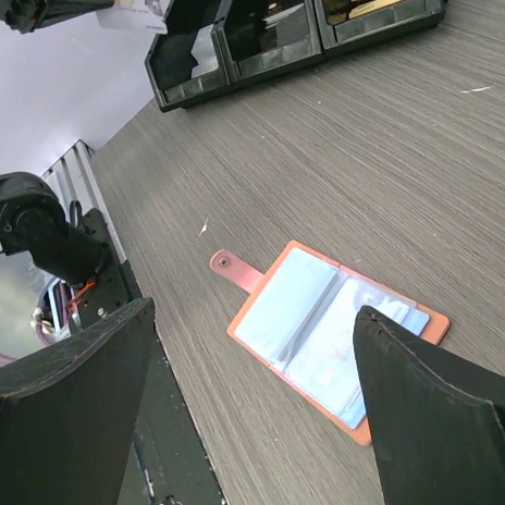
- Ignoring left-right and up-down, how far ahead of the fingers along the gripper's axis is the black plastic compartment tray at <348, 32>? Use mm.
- 378 mm
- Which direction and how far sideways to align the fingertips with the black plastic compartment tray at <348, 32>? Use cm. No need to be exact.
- 9 cm right
